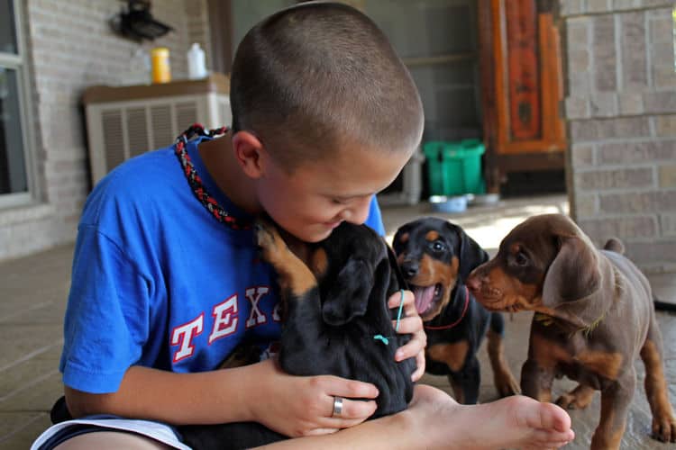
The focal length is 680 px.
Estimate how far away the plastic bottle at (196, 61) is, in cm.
612.9
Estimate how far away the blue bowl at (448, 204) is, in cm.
636.7
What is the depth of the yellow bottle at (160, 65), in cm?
605.1
